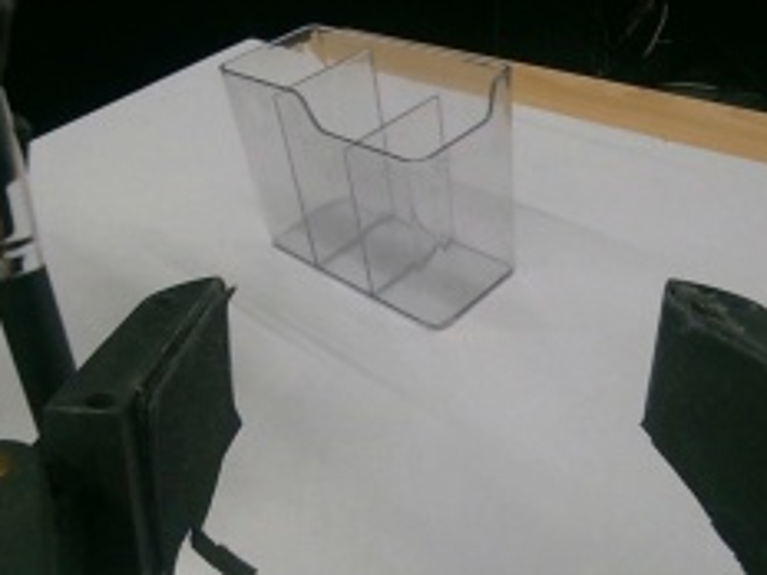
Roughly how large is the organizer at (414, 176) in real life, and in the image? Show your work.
Actual size ≈ 12.0 cm
Opposite edges: (366, 34), (366, 292)
Size in the image = 292 - 34 = 258 px
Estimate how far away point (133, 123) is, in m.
0.55
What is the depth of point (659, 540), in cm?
23.3
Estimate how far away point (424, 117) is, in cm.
32.0
